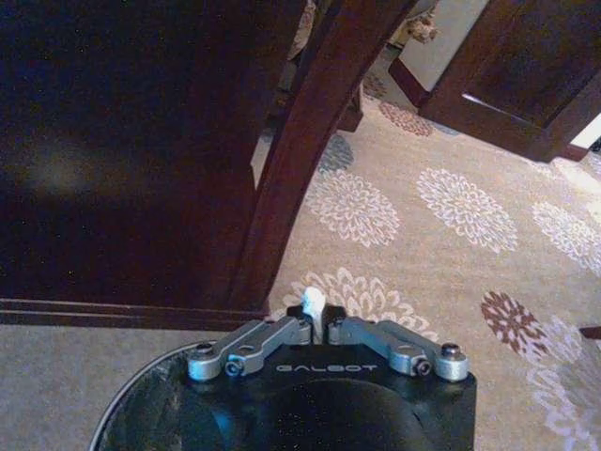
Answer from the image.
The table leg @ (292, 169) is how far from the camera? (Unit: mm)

517 mm

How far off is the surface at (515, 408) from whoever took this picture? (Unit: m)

0.837 m

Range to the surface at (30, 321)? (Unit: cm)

59.2 cm

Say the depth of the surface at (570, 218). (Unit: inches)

67.1 in

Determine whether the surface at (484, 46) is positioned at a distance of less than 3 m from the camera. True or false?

true

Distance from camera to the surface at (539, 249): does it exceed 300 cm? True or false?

false

